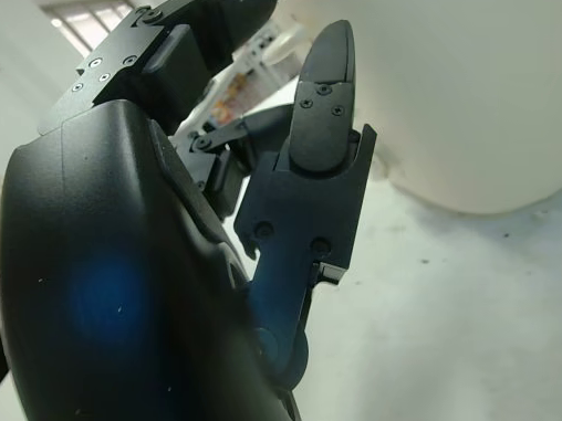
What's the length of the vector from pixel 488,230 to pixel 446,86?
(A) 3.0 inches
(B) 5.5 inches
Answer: A
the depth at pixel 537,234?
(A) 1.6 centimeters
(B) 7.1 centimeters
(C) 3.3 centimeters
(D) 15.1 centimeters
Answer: D
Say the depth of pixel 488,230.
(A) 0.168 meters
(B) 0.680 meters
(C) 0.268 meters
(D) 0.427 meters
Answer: A
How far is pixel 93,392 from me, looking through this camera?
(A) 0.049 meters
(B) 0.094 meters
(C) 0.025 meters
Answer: A
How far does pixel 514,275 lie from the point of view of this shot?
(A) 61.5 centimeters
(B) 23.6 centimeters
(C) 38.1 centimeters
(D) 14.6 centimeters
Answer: D
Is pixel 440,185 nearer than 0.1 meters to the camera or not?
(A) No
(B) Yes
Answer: A
